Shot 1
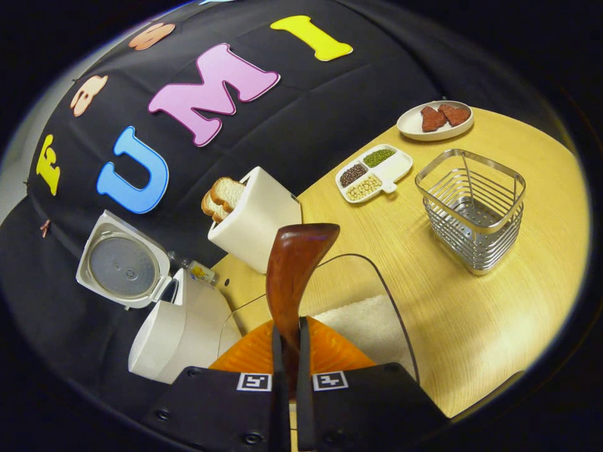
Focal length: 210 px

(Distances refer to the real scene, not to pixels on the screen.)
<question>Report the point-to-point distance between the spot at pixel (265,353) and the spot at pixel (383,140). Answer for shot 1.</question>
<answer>0.520 m</answer>
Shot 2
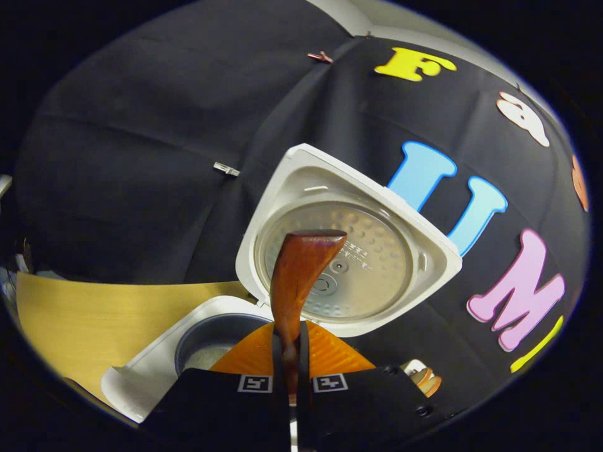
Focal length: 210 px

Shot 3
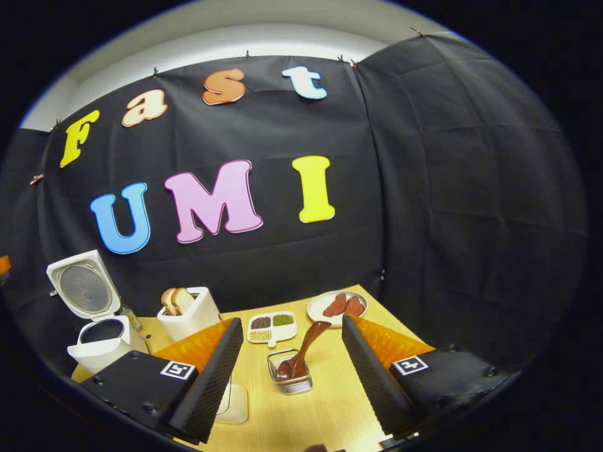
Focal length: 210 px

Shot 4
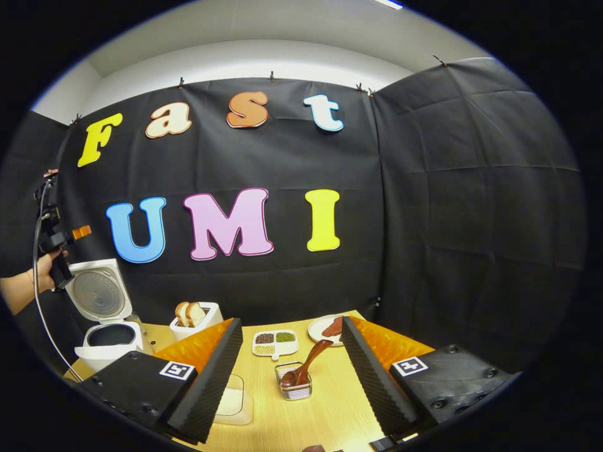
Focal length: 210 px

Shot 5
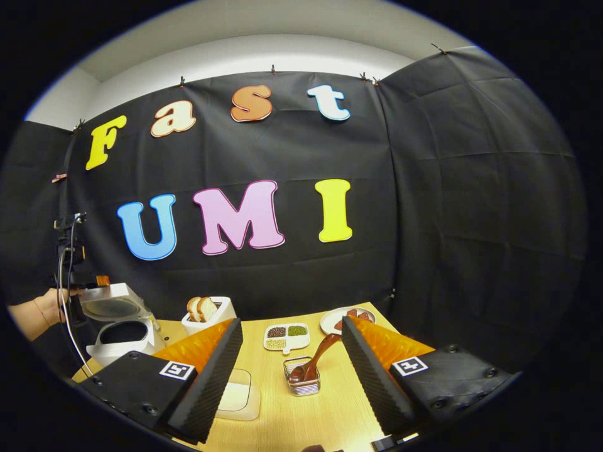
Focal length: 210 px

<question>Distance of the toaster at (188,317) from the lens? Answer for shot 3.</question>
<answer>0.423 m</answer>
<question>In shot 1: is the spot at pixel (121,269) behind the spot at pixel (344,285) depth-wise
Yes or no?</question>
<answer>yes</answer>
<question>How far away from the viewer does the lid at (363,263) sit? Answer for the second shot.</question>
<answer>0.220 m</answer>
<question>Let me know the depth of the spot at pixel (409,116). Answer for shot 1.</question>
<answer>0.373 m</answer>
